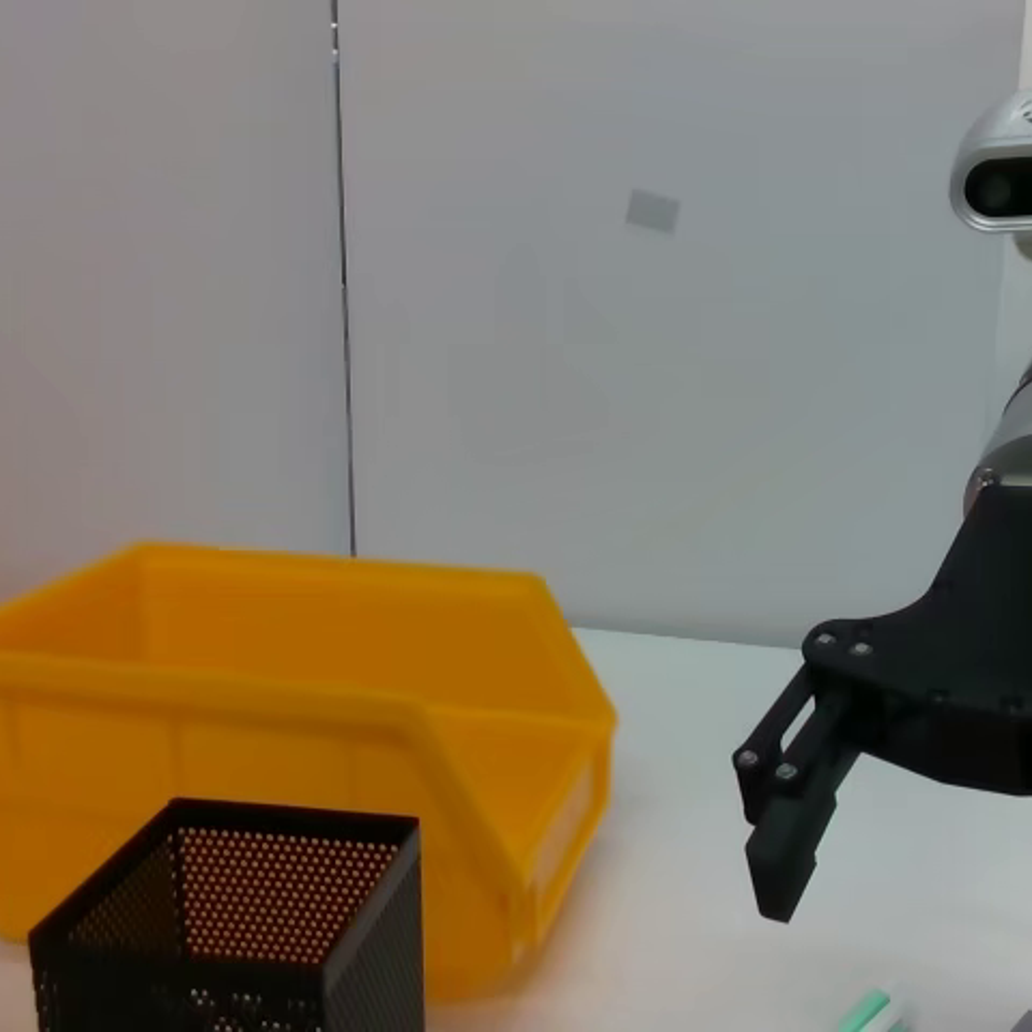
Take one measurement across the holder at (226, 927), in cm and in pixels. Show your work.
Actual size ≈ 9.4 cm
Edges: (46, 914), (424, 914)
Apparent size = 424 − 46 = 378 px
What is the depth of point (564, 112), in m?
0.762
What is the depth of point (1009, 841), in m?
0.569
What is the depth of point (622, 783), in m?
0.617
